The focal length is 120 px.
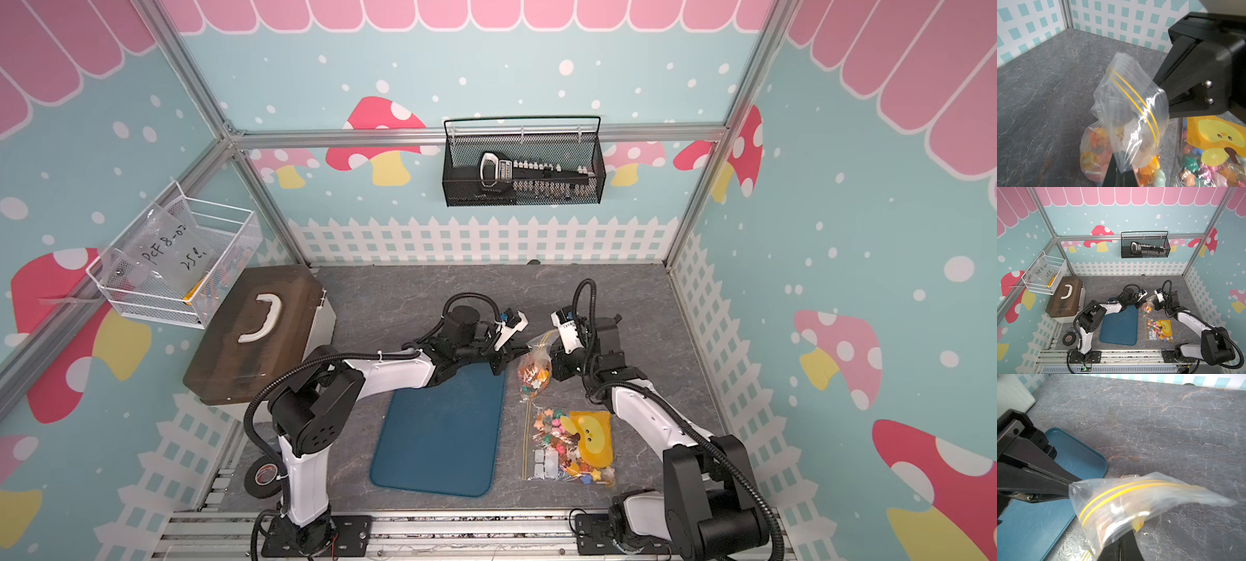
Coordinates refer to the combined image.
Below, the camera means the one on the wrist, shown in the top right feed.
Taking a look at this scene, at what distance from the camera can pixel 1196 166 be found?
0.194m

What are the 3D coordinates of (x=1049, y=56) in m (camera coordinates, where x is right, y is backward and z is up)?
(-0.233, -0.370, 0.112)

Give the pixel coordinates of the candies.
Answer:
(1095, 151)

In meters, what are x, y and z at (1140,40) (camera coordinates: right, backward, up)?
(0.086, -0.520, 0.221)

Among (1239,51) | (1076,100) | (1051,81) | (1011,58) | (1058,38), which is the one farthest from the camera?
(1058,38)

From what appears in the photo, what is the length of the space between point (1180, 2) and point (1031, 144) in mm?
554

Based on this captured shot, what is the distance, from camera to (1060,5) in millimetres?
497

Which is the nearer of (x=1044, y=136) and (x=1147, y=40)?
(x=1044, y=136)

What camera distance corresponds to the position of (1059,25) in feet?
1.727

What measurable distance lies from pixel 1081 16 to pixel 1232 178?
2.236ft

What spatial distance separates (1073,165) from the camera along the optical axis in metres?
0.187

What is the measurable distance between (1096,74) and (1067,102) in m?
0.116

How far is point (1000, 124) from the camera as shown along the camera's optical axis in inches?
8.45

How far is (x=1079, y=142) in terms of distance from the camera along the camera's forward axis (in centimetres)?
21.1

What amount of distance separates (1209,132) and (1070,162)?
0.260 m

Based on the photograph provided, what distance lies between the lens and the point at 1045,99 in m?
0.263

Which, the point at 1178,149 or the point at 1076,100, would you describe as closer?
the point at 1178,149

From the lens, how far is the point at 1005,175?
169mm
